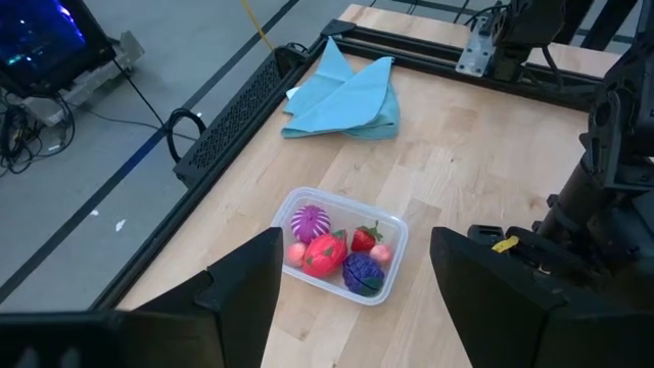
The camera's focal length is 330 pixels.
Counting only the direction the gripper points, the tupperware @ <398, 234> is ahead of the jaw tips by 30 centimetres.
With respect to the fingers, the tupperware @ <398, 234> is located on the right.
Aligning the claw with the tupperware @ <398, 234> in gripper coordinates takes 8 centimetres right and 16 centimetres down.
